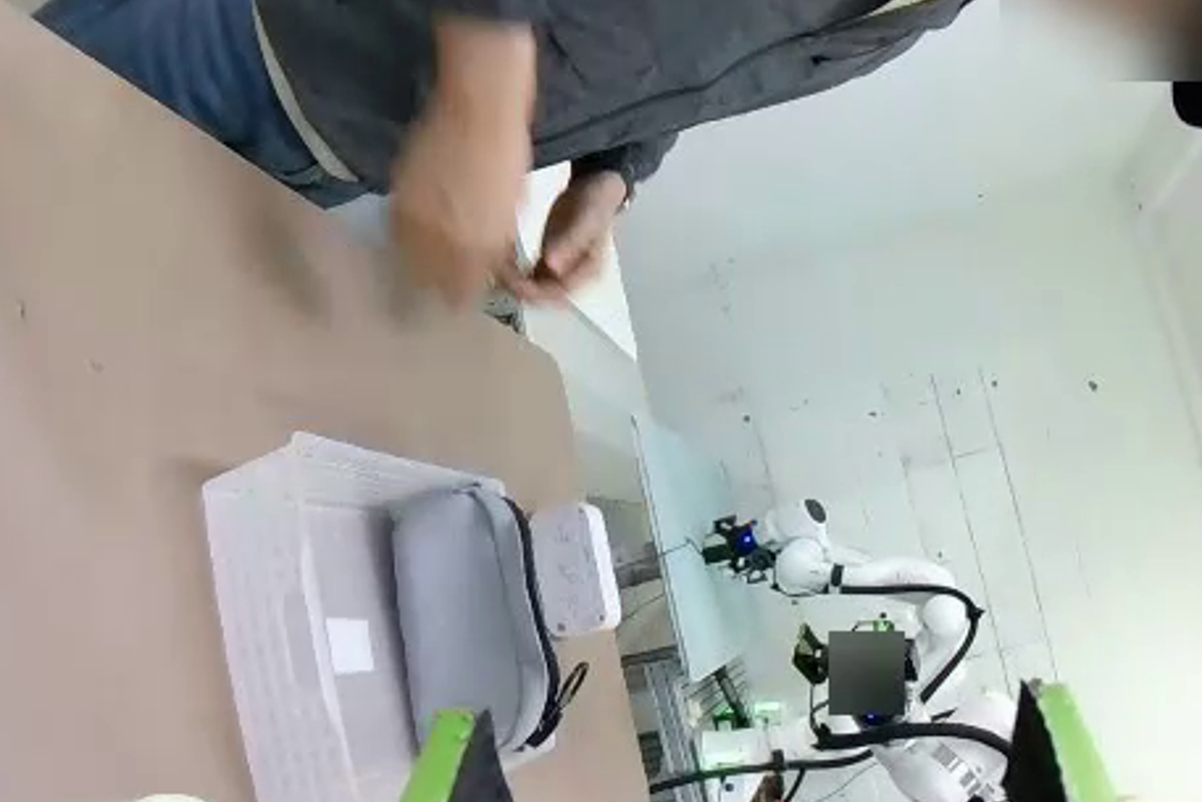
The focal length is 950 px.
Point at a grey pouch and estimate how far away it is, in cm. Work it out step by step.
Location: (469, 613)
Edges: (461, 487), (508, 751)
Span in pixels = sqrt((508 - 461)**2 + (751 - 487)**2) = 268 px
Real span ~ 18.8 cm
Distance = focal length * real span / span in pixels = 950 * 18.8 / 268 = 66.6 cm
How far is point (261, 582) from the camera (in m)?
0.465
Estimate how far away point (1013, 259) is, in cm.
363.1
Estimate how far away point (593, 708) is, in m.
1.014
